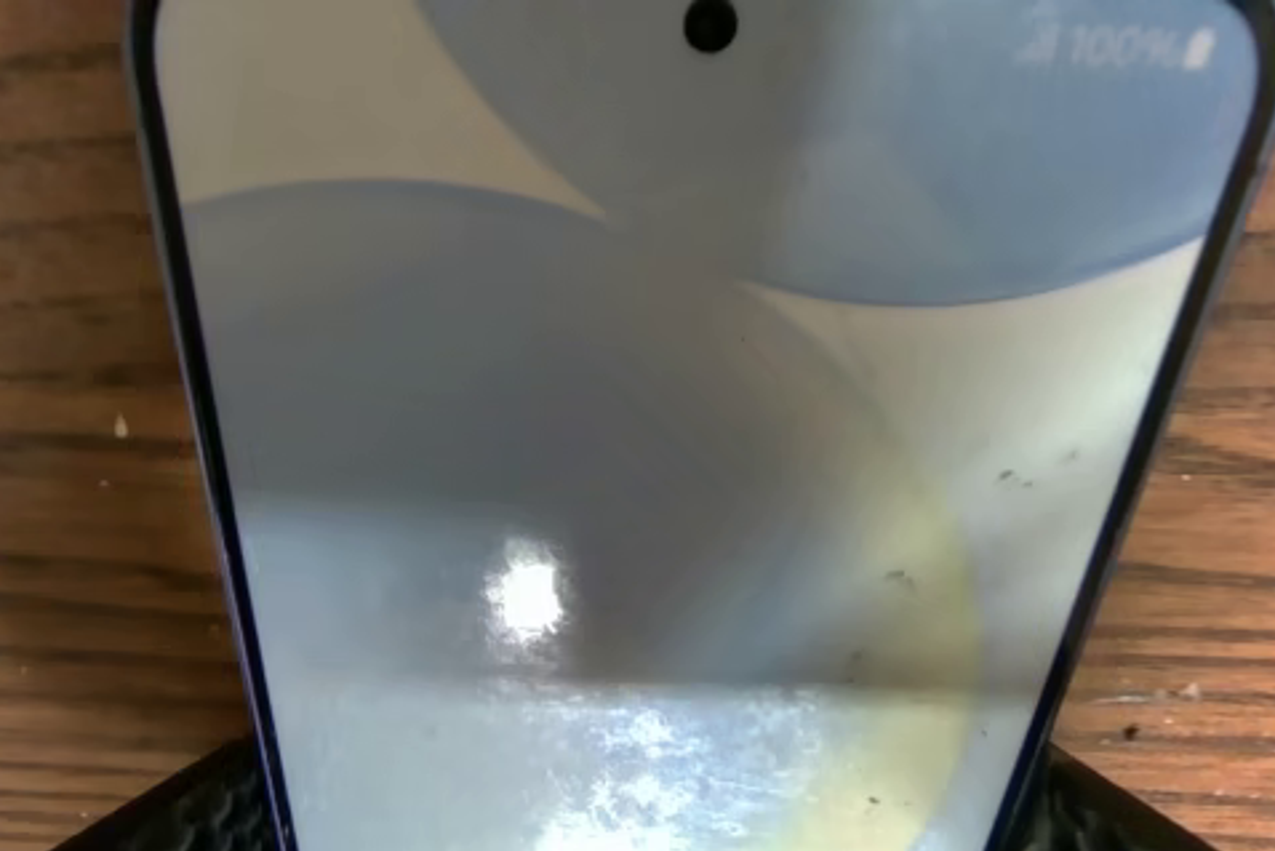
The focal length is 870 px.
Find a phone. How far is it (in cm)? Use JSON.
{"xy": [692, 292], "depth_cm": 6.3}
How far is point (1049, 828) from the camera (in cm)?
8.2
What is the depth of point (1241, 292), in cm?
7.0
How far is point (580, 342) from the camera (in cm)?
6.5
